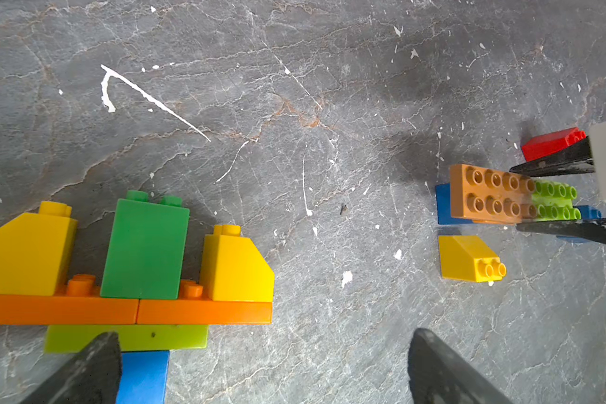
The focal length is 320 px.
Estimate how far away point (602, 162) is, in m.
0.122
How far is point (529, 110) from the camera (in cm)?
35.2
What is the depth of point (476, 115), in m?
0.308
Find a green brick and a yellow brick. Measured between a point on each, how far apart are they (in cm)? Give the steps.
Green brick: at (144, 260), depth ≈ 13.5 cm
Yellow brick: at (19, 260), depth ≈ 11.7 cm
Gap across the image ≈ 4.0 cm
Depth gap = 13.5 - 11.7 = 1.8 cm
Total distance = √(gap across the image² + depth gap²) = √(4.0² + 1.8²) = 4.4 cm
